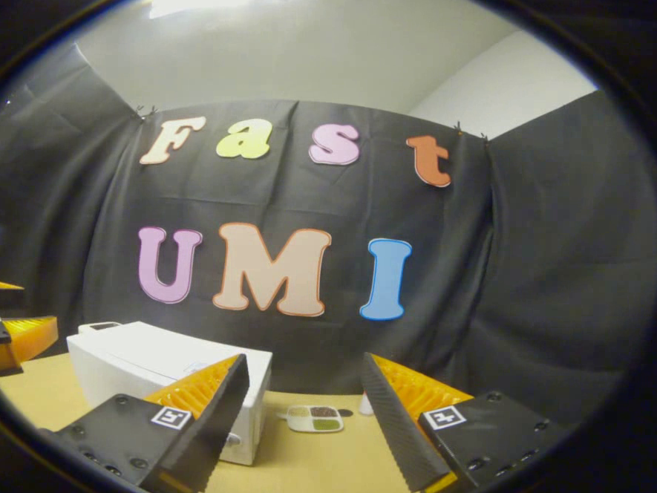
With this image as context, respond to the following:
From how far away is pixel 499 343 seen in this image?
613 millimetres

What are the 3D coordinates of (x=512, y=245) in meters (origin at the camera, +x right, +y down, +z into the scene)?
(0.699, -0.014, 0.697)

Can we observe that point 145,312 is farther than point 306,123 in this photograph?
No

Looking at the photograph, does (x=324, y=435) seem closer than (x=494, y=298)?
Yes

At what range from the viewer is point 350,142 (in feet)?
2.928

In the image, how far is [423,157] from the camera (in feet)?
2.916

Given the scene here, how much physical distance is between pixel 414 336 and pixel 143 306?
1.018 metres

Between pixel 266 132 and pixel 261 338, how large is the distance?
0.903 meters

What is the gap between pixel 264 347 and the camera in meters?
0.702

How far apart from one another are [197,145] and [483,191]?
49.70 inches

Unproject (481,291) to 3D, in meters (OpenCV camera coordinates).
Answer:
(0.616, 0.193, 0.793)

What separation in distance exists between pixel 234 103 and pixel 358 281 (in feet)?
3.583

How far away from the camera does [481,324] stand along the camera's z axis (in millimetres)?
735

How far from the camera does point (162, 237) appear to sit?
730 millimetres

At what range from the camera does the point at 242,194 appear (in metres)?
0.795

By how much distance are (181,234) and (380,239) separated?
0.706 metres

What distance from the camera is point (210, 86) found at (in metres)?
1.117

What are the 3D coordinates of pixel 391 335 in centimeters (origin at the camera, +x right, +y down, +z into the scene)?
(22.5, 34.5, 75.5)

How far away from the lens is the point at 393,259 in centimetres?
79.9

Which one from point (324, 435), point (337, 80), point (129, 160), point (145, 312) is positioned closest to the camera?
point (324, 435)

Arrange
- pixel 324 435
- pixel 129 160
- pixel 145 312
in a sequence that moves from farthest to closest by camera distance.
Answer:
pixel 129 160
pixel 145 312
pixel 324 435

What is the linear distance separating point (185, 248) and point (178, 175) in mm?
361

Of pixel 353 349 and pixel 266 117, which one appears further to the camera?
pixel 266 117
